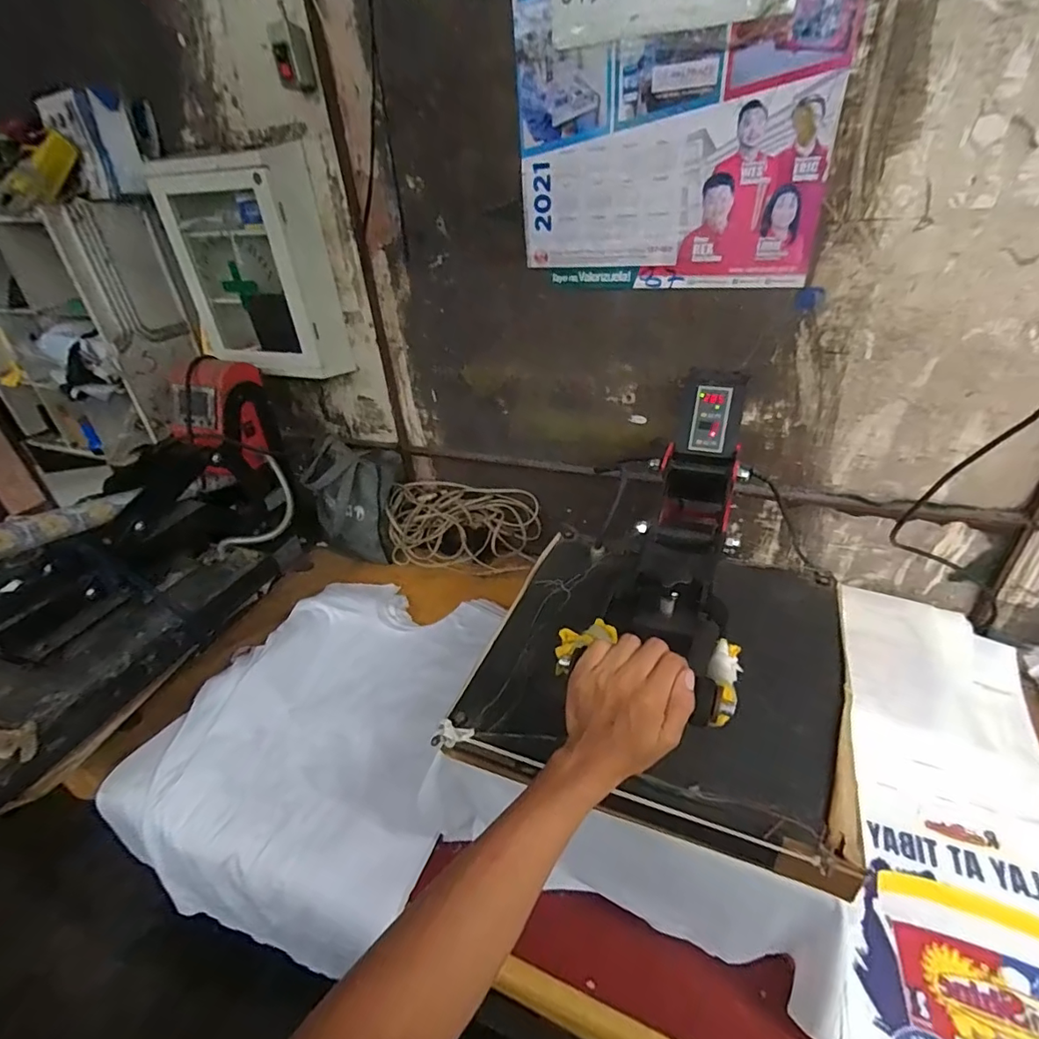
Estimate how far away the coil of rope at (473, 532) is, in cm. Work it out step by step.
Endpoints: (386, 520), (541, 533)
True span ≈ 36.9 cm
Span in the image = √((541 - 386)² + (533 - 520)²) = 156 px
Focal length ≈ 520 px
Distance = focal length × true span / span in the image = 520 × 36.9 / 156 = 123.0 cm
